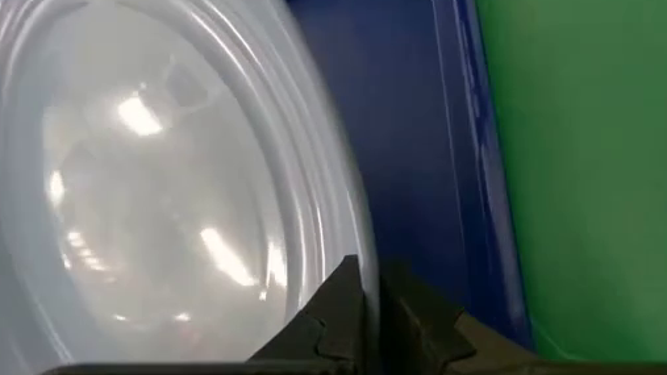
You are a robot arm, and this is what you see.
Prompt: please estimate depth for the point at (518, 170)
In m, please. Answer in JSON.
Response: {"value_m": 0.136}

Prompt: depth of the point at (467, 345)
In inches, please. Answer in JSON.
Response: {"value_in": 2.4}

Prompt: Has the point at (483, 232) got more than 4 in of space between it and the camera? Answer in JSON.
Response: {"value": true}

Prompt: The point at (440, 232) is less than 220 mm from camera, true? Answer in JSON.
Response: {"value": true}

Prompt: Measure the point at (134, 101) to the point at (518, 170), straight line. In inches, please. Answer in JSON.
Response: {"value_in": 5.0}

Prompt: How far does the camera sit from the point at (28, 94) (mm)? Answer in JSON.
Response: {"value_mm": 163}

